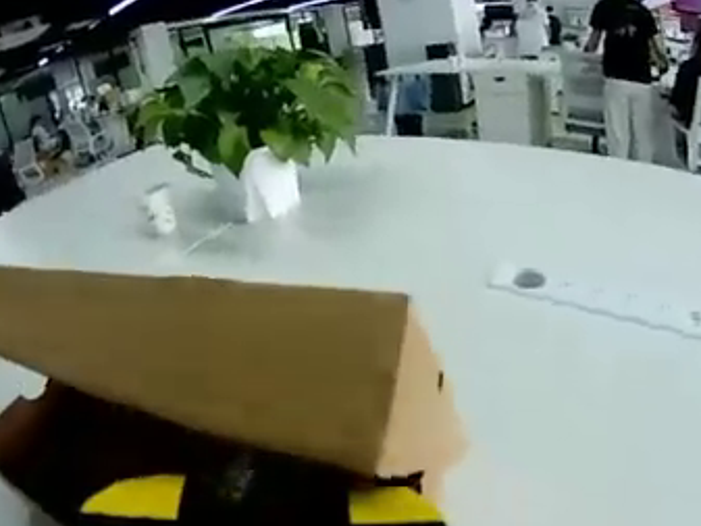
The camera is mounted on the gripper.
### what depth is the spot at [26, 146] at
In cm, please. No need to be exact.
approximately 397 centimetres

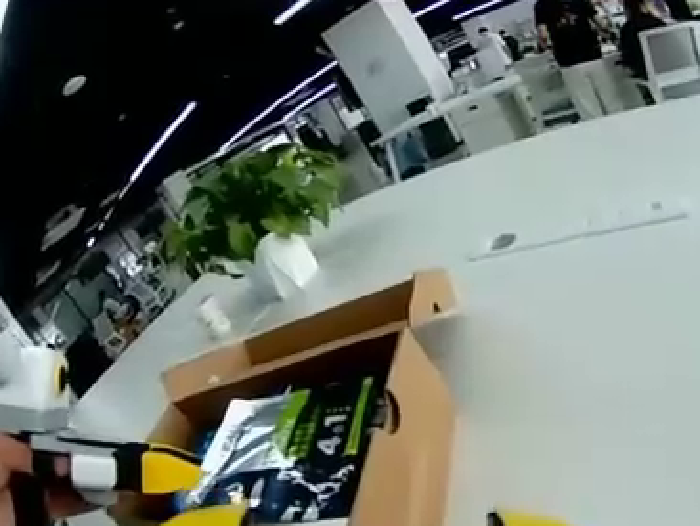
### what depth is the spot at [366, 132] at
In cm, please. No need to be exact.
approximately 561 centimetres

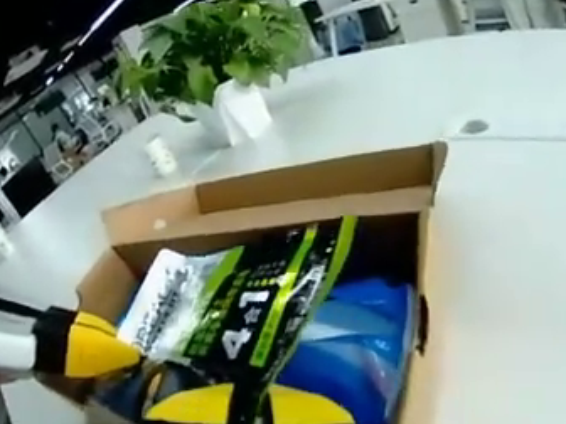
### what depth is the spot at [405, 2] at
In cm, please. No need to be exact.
approximately 254 centimetres

